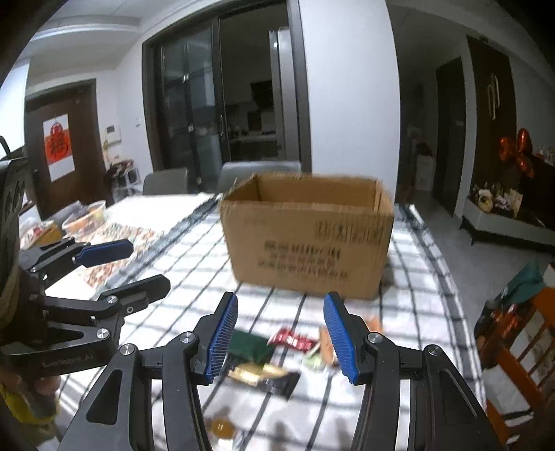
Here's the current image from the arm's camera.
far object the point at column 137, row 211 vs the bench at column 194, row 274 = The point at column 137, row 211
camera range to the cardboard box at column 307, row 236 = 0.3 metres
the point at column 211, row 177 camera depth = 1.8 metres
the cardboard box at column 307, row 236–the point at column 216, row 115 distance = 1.7 metres
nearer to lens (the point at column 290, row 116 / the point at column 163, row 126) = The point at column 290, row 116
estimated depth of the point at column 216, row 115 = 1.5 metres
